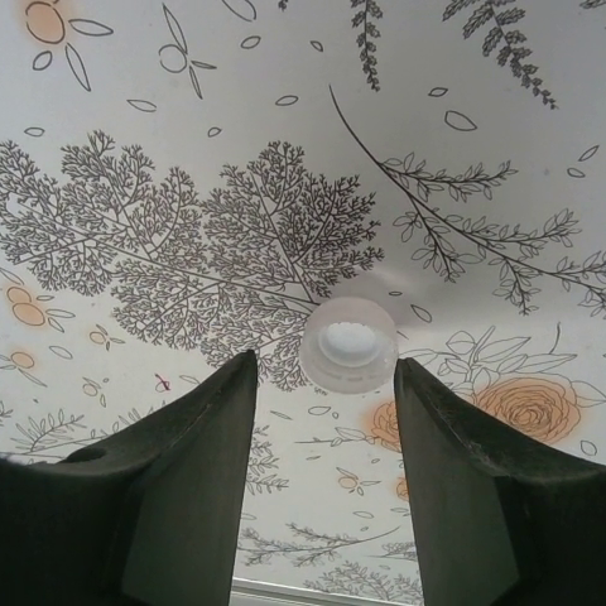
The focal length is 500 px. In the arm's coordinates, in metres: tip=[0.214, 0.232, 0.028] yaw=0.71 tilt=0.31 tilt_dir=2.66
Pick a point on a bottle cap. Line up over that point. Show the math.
Bottle cap: pixel (350, 345)
Going straight down, the gripper lands at: (329, 343)
Gap right in the image ≈ 0.007 m
Gap up in the image ≈ -0.001 m
Image right, in the arm's axes = (cos(yaw), sin(yaw)) = (cos(0.71), sin(0.71)) = (0.758, 0.652)
Image up, in the arm's axes = (-sin(yaw), cos(yaw)) = (-0.652, 0.758)
Move = gap right · image right + gap up · image up = 0.007 · (0.758, 0.652) + (-0.001) · (-0.652, 0.758) = (0.006, 0.004) m
New position = tip + move = (0.214, 0.232) + (0.006, 0.004) = (0.220, 0.236) m
Distance to move = √(0.006² + 0.004²) = 0.007 m
Lined up before the move (within 0.02 m)? 0.007 < 0.02, so yes
